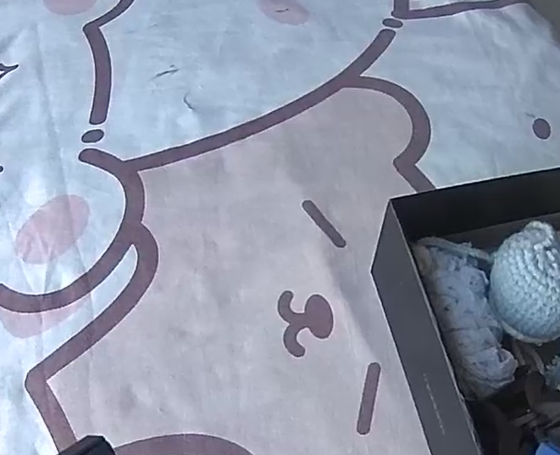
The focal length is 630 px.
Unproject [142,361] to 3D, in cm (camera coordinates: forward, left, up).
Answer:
(31.5, 7.1, -6.8)

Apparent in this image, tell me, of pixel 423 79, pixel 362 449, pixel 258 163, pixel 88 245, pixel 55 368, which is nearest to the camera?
pixel 362 449

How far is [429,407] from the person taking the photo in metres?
0.275

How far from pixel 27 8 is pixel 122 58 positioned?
0.121 meters

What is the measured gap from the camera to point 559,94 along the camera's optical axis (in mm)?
419

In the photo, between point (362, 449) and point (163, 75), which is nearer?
point (362, 449)

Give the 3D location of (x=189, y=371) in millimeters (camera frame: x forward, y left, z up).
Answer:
(313, 46, -72)

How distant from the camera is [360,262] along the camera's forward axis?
34.3 cm

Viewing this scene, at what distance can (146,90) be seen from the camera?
418 millimetres

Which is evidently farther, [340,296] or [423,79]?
[423,79]

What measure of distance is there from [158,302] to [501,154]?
229mm

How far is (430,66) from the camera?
1.402ft

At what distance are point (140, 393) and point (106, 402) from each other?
0.061ft

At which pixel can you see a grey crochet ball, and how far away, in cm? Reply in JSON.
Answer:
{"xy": [539, 279], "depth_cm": 26.2}

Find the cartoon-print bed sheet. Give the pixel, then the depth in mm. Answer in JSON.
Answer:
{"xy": [71, 185], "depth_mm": 377}

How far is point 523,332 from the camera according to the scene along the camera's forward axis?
275 millimetres

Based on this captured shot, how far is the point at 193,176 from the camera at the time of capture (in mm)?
376

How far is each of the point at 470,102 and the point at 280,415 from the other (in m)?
0.244

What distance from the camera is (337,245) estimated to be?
13.72 inches
